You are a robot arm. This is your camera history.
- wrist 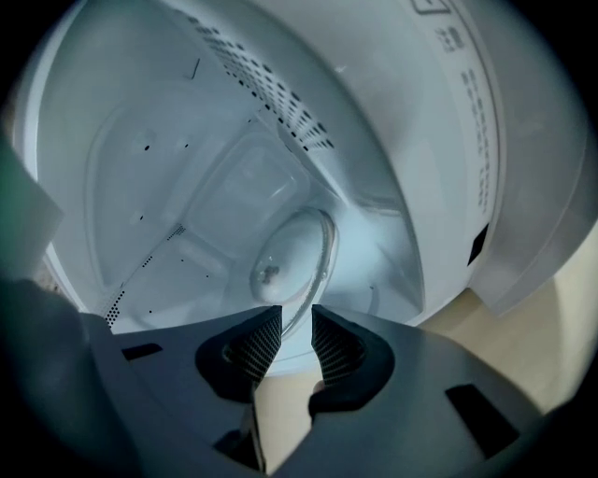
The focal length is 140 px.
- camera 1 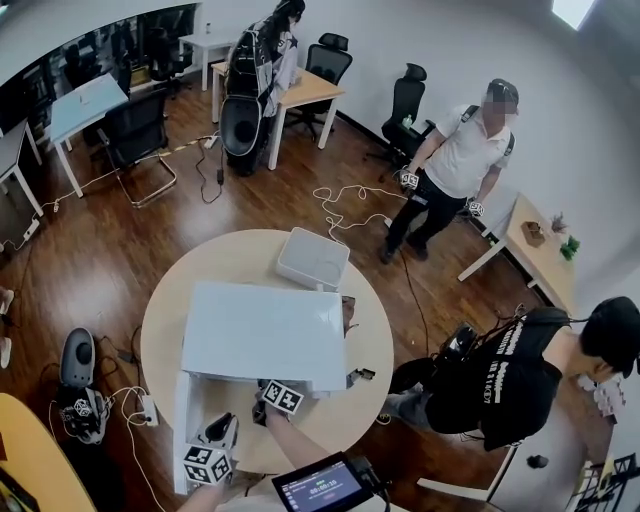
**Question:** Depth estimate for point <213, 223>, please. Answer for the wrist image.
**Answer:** 30.1cm

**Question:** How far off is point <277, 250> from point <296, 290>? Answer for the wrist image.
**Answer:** 10.6cm

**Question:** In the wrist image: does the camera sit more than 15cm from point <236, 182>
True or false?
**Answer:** True

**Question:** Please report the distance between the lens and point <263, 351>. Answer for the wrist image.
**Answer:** 7.9cm

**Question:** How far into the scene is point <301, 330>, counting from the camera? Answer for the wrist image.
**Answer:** 12.2cm

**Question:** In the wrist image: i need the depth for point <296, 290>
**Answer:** 16.5cm

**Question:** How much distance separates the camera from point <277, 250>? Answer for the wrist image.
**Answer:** 25.7cm

